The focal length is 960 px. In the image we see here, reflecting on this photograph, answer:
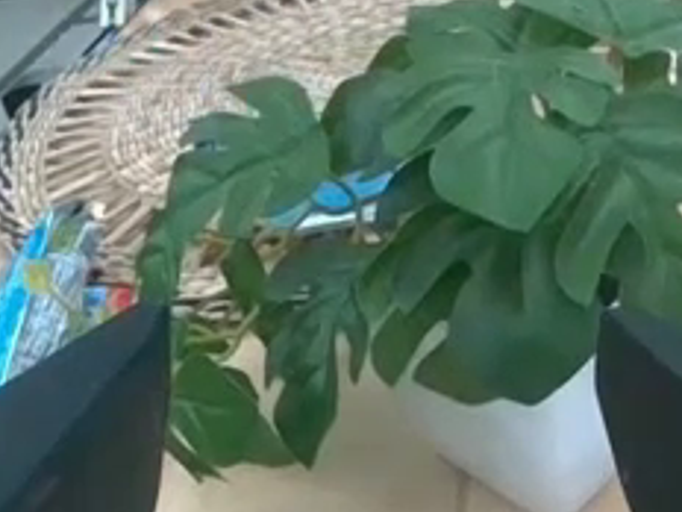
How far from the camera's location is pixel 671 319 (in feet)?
0.617

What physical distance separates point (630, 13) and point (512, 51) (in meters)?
0.027

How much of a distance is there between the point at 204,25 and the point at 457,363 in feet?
1.598

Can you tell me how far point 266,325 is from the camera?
238 mm

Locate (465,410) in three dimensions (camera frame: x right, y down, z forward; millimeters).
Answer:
(33, 41, 262)

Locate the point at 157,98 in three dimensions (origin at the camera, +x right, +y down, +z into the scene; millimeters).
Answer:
(-109, -93, 552)

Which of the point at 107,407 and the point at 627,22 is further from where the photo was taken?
the point at 627,22

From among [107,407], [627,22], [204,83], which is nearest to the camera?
[107,407]

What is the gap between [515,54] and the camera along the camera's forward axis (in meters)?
0.210

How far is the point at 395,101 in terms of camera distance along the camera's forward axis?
0.203 meters

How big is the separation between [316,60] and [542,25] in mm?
348

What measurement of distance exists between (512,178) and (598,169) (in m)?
0.018

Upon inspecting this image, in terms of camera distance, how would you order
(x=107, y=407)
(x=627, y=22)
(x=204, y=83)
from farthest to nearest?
(x=204, y=83) → (x=627, y=22) → (x=107, y=407)

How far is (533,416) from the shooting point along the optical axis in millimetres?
248

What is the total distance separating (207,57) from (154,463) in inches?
20.47

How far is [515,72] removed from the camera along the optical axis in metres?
0.202

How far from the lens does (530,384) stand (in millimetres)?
194

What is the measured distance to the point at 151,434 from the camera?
9.5 cm

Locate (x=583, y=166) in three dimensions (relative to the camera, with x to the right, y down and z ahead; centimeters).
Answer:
(4.8, -1.8, 19.0)

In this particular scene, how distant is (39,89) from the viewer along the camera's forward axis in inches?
23.27

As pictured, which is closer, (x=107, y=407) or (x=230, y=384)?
(x=107, y=407)

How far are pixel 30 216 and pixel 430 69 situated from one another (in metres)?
0.302
